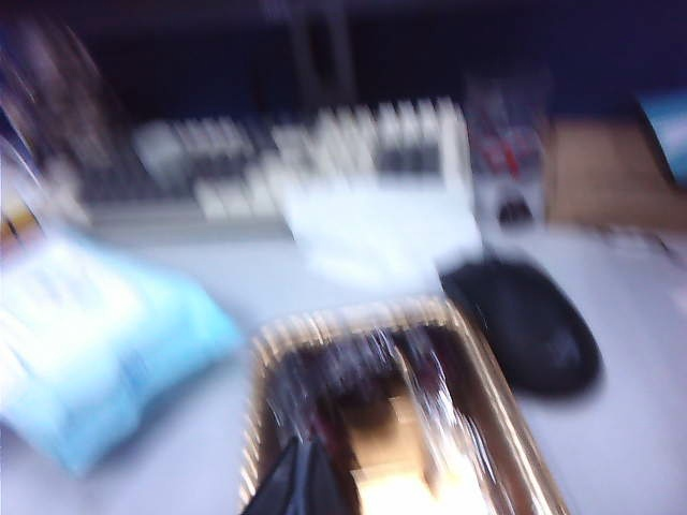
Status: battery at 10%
How far forward is the gold-rimmed tray near column 397, row 417, measured from the fingertips along where the gripper points? In inches, please. Just the number.

4.7

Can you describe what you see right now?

I see a blurry view of a pale tabletop with a shiny gold-rimmed tray, a rounded black object, a light blue and white packet, and a keyboard-like object with something white in front of it.

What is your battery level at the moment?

My battery is at 10%.

how much to nudge the hand left or right for the black mouse near column 526, row 322
In inches, please.

right: 4.1

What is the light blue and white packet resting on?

A pale tabletop

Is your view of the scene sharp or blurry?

Blurry

